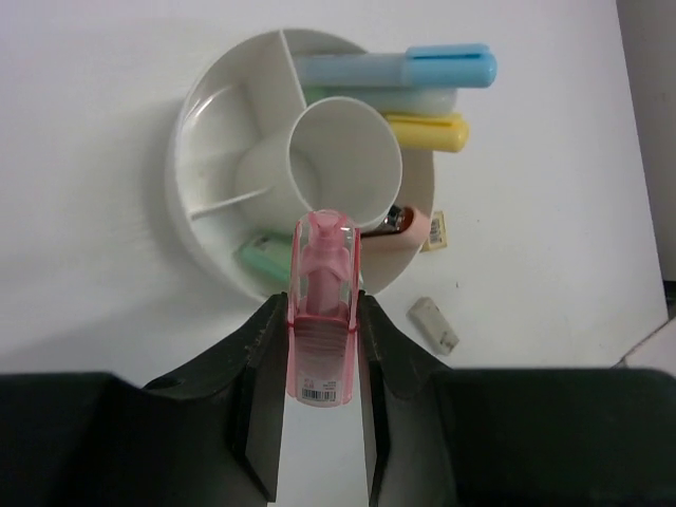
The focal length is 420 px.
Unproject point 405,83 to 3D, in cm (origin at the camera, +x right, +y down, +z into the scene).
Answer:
(3.3, -8.8, 21.3)

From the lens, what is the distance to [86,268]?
24.3cm

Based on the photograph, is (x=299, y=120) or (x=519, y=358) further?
(x=519, y=358)

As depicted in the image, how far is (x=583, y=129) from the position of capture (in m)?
0.478

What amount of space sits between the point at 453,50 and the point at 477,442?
214mm

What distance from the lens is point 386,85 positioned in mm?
217

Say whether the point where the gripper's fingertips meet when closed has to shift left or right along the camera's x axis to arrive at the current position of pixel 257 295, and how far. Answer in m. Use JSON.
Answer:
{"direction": "left", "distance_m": 0.035}

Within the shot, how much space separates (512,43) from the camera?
16.50 inches

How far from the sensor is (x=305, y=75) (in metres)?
0.225

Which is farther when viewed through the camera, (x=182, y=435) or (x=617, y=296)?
(x=617, y=296)

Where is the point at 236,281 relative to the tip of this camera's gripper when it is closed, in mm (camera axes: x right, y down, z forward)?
(-44, -5, 48)

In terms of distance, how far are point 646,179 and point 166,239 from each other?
660 millimetres

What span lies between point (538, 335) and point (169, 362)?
365mm

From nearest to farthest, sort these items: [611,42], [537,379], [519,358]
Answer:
[537,379], [519,358], [611,42]

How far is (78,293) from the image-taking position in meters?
0.241

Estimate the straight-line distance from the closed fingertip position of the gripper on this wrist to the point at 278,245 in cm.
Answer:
10.1

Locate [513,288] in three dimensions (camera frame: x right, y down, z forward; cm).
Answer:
(17.6, 3.6, 42.1)

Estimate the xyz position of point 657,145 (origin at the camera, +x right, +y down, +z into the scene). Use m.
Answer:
(0.450, -0.155, 0.584)

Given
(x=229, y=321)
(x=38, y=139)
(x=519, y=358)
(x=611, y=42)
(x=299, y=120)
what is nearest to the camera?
(x=299, y=120)

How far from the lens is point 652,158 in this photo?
58.9 cm

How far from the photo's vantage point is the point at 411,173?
0.252 m

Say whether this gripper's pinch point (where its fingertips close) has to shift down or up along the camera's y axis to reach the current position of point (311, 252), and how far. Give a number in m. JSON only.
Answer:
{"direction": "up", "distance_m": 0.019}

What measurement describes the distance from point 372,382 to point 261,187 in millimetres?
146

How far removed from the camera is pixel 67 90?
9.37 inches

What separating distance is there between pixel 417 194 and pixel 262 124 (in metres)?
0.108

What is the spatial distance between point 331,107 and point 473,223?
0.799ft

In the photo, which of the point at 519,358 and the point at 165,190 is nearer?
the point at 165,190
